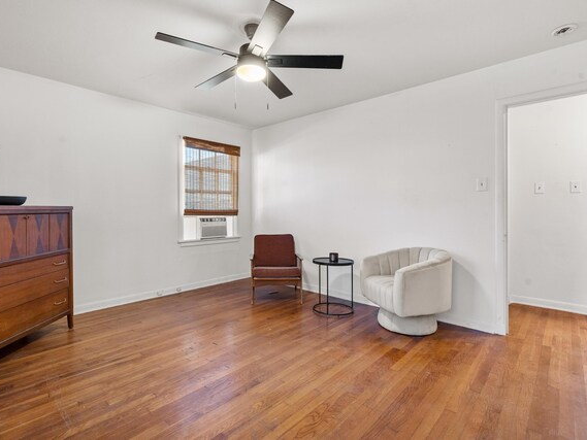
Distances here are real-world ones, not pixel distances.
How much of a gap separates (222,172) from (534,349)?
441cm

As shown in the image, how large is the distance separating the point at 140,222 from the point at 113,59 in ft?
6.57

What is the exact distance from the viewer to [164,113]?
4331 mm

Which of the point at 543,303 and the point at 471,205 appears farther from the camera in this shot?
the point at 543,303

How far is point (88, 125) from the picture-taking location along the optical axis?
362 cm

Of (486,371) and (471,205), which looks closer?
(486,371)

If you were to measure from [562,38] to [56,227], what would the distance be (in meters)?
4.72

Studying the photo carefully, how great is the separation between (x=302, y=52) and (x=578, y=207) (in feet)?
11.7

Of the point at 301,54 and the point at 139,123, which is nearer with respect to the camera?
the point at 301,54

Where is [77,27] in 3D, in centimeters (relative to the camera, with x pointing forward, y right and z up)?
(238, -167, 150)

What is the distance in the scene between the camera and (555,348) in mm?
2780

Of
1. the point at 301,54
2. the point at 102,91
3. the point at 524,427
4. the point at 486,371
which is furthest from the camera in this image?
the point at 102,91

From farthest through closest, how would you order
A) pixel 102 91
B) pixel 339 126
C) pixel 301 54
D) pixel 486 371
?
pixel 339 126 → pixel 102 91 → pixel 301 54 → pixel 486 371

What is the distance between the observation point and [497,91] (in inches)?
123

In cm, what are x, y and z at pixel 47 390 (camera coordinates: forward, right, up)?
(204, -164, -114)

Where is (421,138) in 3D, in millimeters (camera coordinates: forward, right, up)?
(3629, 1443, 923)

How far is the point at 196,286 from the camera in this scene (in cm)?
474

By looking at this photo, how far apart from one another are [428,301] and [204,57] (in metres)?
3.06

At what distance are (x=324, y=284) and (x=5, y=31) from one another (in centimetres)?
426

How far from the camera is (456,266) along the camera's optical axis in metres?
3.37

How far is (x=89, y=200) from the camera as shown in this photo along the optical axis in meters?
3.64

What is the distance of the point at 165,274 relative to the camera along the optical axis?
14.4ft

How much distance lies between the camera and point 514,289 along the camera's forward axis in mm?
4176
